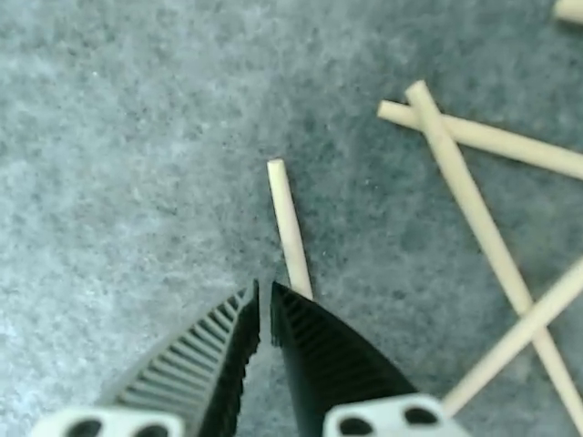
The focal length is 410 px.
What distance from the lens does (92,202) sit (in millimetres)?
126

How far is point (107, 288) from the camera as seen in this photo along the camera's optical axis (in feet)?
0.471

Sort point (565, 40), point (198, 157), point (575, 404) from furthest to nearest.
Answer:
point (575, 404)
point (198, 157)
point (565, 40)

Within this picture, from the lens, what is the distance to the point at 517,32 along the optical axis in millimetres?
88

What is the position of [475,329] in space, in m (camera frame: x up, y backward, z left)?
(-0.038, -0.137, -0.063)

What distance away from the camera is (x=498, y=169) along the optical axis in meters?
0.106

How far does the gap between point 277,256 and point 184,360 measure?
4.7 cm

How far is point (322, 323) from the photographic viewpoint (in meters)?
0.108

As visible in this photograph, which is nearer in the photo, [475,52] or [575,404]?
[475,52]

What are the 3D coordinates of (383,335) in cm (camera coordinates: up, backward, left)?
(-4.2, -14.3, -3.5)

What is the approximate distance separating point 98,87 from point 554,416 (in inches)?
7.53

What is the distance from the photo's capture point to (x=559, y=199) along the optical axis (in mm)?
109

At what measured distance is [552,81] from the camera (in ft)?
0.304

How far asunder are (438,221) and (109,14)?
0.100 meters

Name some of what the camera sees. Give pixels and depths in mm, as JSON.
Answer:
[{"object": "chopstick", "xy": [288, 218], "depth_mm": 119}]

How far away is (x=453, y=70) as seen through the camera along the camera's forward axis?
9.4 cm

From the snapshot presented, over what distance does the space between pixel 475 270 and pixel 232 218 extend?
74mm

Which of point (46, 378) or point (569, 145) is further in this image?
point (46, 378)
